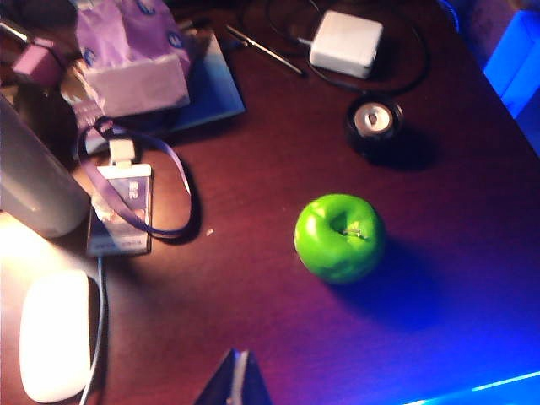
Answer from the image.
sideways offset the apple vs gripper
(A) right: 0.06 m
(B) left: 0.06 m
(A) right: 0.06 m
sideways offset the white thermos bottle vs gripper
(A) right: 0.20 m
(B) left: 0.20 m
(B) left: 0.20 m
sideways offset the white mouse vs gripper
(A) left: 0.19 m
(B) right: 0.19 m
(A) left: 0.19 m
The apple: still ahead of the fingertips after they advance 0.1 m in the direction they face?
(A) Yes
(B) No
(A) Yes
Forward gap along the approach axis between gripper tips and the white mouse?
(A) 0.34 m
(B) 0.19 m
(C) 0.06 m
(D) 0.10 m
(B) 0.19 m
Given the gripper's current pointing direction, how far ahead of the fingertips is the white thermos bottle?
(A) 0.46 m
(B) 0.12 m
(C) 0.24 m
(C) 0.24 m
